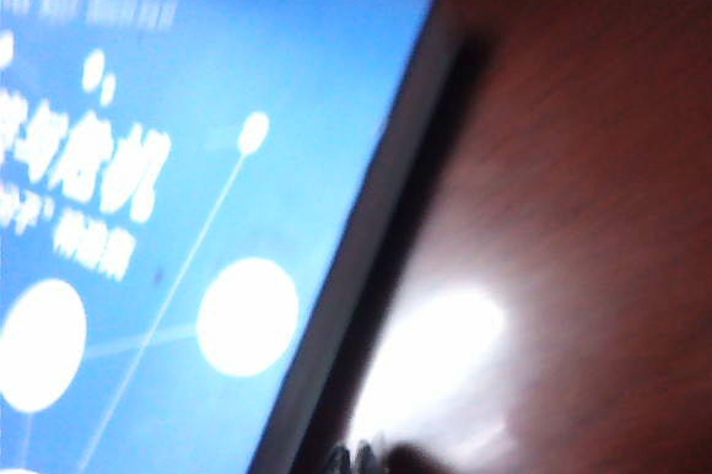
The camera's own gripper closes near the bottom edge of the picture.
gripper line-up move for the blue book at 211,124: 3.4 centimeters to the left, 3.9 centimeters up
fingertip plane to the blue book at 211,124: 5.7 centimeters
